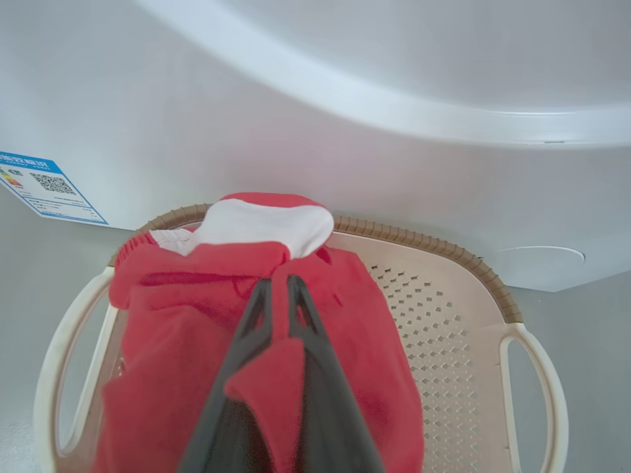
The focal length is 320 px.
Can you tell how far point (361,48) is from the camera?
about 6.2 in

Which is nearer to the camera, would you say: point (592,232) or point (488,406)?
point (488,406)

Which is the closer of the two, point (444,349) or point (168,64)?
point (168,64)

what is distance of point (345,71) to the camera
about 6.6 in

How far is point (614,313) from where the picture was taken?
about 16.6 in

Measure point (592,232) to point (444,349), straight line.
about 6.3 in

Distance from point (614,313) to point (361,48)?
about 18.9 in

